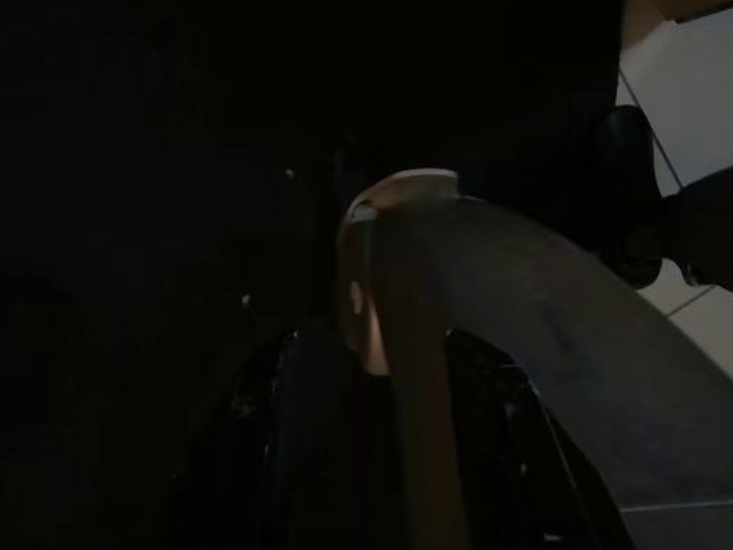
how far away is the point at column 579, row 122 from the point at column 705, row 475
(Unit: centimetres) 58.5
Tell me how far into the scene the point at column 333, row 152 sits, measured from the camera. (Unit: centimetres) 60.0
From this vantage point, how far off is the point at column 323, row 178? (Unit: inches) 23.8
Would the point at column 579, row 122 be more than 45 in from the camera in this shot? No.
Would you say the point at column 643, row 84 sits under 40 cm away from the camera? No.
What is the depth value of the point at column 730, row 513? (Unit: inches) 4.1
